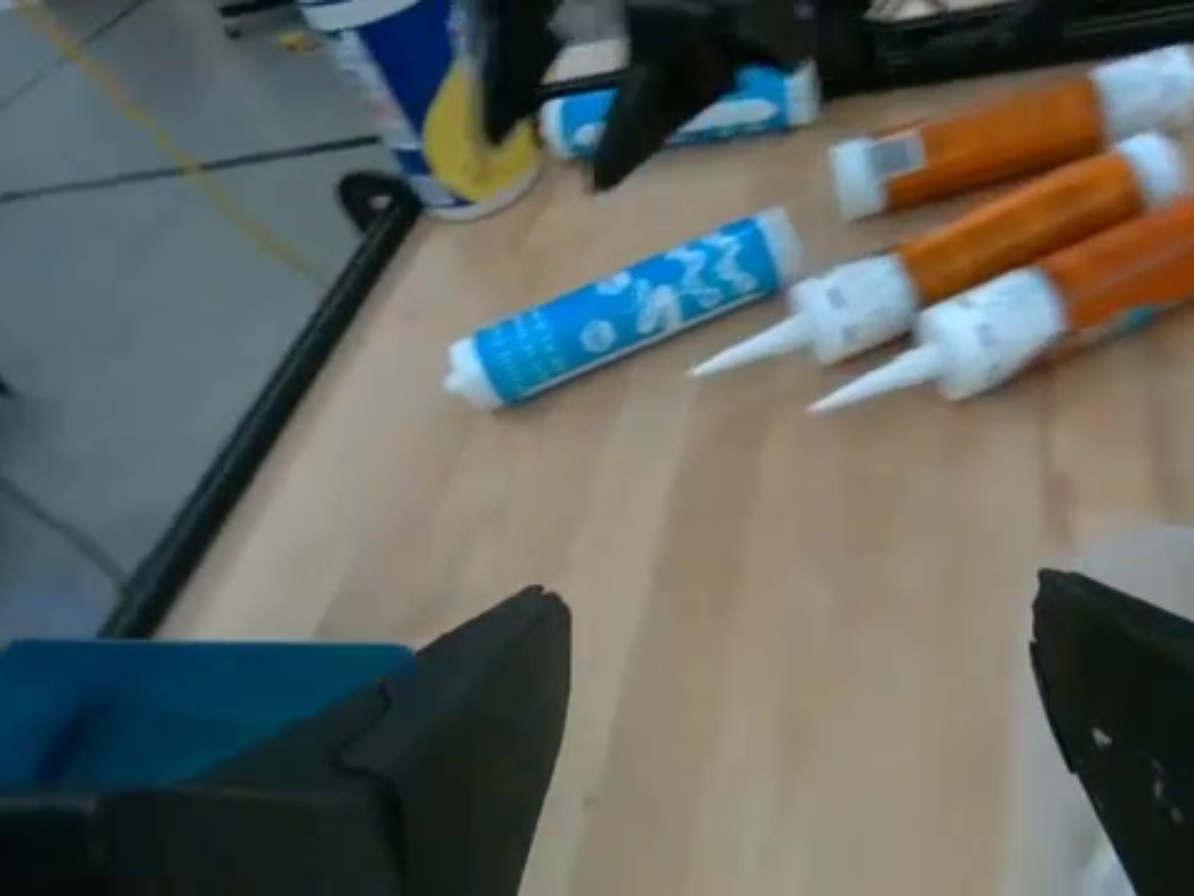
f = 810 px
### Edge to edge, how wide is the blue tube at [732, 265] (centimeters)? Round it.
About 5 centimeters.

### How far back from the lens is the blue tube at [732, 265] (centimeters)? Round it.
About 48 centimeters.

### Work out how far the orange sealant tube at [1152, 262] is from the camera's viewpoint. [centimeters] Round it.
About 39 centimeters.

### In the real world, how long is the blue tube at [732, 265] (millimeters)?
About 230 millimeters.

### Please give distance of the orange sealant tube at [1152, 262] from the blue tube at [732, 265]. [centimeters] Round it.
About 22 centimeters.

